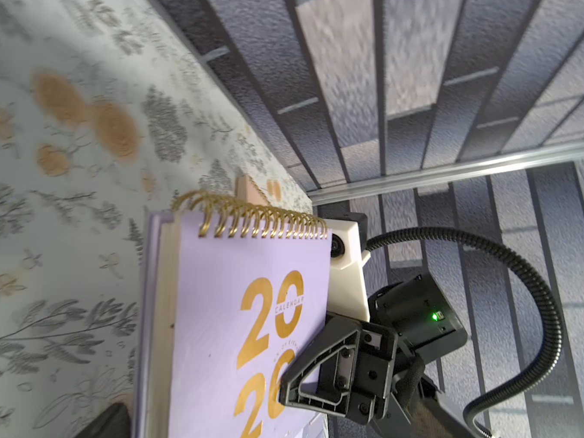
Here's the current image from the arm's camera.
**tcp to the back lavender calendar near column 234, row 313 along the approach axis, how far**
The gripper's remaining advance to be level with the back lavender calendar near column 234, row 313 is 3.5 centimetres.

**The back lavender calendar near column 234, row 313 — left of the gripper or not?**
yes

